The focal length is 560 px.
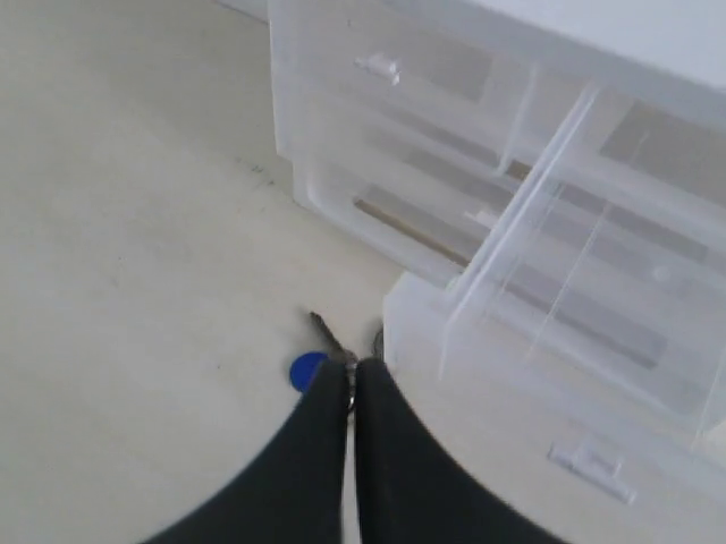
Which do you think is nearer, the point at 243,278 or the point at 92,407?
the point at 92,407

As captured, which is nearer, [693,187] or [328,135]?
[693,187]

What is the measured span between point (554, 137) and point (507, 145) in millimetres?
30

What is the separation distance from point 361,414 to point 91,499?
0.969ft

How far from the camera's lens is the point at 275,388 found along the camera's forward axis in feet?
1.23

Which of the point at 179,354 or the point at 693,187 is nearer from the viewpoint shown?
the point at 693,187

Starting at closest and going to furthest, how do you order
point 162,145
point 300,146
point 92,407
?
1. point 92,407
2. point 300,146
3. point 162,145

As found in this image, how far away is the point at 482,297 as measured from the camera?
43.4cm

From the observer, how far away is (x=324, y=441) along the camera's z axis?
83 millimetres

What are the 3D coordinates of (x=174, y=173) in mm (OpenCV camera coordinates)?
(-171, -68, 512)

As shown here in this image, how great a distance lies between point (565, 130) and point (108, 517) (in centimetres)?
32.6

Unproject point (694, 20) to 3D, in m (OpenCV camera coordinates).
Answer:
(0.158, -0.108, 0.267)

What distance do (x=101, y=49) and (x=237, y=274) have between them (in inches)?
15.04

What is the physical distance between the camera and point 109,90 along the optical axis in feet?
1.95

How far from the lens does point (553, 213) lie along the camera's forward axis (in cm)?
34.9

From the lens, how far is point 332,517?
65mm

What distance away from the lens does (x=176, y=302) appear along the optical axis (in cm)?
41.6

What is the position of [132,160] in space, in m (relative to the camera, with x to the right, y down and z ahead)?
(-0.212, -0.082, 0.520)

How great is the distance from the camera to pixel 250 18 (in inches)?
28.22

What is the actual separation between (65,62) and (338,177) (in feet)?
1.28

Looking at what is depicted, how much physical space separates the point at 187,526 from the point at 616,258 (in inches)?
13.06

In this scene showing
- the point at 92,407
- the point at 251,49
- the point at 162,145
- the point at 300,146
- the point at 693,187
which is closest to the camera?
the point at 693,187

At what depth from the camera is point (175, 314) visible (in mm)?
409
